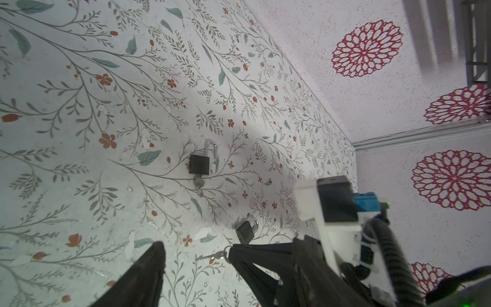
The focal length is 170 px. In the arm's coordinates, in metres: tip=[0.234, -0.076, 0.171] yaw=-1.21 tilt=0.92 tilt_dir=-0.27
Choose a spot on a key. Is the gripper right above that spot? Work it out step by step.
Key: pixel (219, 255)
Going straight down, the gripper lands at: (149, 219)
Gap right in the image ≈ 0.112 m
Gap up in the image ≈ -0.062 m
Image right, in the arm's axes = (cos(yaw), sin(yaw)) = (cos(-1.21), sin(-1.21)) = (0.353, -0.936)
Image up, in the arm's axes = (-sin(yaw), cos(yaw)) = (0.936, 0.353)
Move = gap right × image right + gap up × image up = 0.112 × (0.353, -0.936) + (-0.062) × (0.936, 0.353) = (-0.018, -0.127) m
Target = tip + move = (0.234, -0.076) + (-0.018, -0.127) = (0.216, -0.203) m
Distance to move = √((-0.018)² + (-0.127)²) = 0.128 m
Lined up (within 0.02 m)? 0.128 ≥ 0.02, so no
